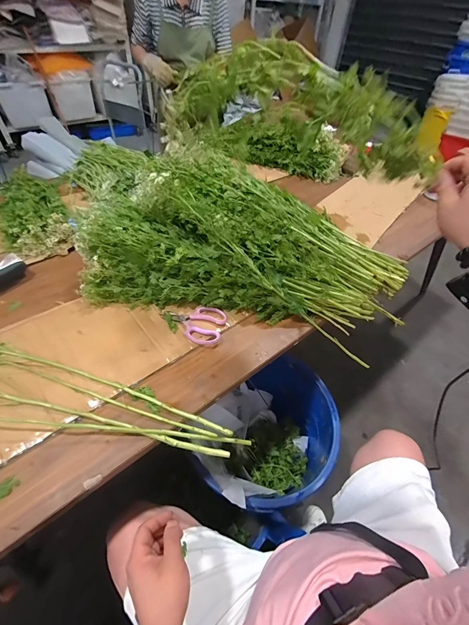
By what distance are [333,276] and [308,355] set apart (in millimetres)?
733

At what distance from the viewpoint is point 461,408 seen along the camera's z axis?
57.56 inches

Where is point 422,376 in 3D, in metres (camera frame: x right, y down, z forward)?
(1.034, 0.354, 1.517)

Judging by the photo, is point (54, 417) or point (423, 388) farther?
point (423, 388)

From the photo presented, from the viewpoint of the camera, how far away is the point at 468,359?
1.61 meters

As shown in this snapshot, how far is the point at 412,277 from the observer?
2130mm

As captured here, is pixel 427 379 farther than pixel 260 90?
Yes

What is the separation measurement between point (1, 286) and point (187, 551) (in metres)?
0.77

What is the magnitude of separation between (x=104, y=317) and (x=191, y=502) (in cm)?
79.0

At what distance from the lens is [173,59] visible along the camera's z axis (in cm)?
141.8

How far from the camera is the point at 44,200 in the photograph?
0.92 m

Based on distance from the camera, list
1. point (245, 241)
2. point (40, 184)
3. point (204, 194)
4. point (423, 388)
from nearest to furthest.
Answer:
point (245, 241) → point (204, 194) → point (40, 184) → point (423, 388)

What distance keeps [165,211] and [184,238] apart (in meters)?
0.10

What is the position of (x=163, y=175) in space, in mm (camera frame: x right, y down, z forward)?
(-164, -315, 634)

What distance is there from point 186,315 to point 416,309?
1706 millimetres

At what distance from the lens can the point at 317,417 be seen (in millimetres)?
928

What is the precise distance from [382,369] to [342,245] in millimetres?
974

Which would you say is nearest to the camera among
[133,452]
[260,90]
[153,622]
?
[153,622]

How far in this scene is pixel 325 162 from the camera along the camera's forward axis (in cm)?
129.8

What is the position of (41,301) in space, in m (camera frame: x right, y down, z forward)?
(-0.497, -0.027, 0.709)

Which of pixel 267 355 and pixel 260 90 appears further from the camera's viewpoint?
pixel 267 355

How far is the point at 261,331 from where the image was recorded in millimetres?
694

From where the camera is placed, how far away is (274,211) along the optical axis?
77.7cm
